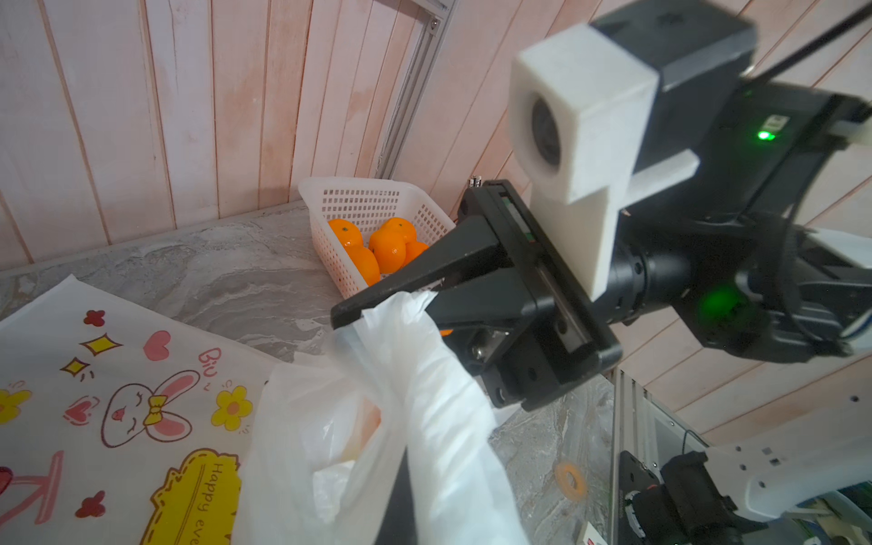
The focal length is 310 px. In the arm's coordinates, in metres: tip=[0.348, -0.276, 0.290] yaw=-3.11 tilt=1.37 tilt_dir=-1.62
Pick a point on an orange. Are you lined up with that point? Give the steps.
Orange: pixel (346, 231)
Spot straight below the gripper: (428, 451)
Offset right in the image: about -0.061 m
Offset up in the image: about 0.390 m
Image right, in the arm's axes = (cos(yaw), sin(yaw)) = (cos(-3.11), sin(-3.11)) = (-1.000, -0.032)
Image up, in the arm's axes = (-sin(yaw), cos(yaw)) = (0.032, -1.000)
Move = offset right * image right + offset up * image up = -0.061 * (-1.000, -0.032) + 0.390 * (0.032, -1.000) = (0.073, -0.388) m
New position = tip + move = (0.348, -0.276) + (0.073, -0.388) = (0.421, -0.664) m
Distance to move = sqrt(0.073^2 + (-0.388)^2) = 0.395 m
Lined up (within 0.02 m)? 0.395 >= 0.02, so no
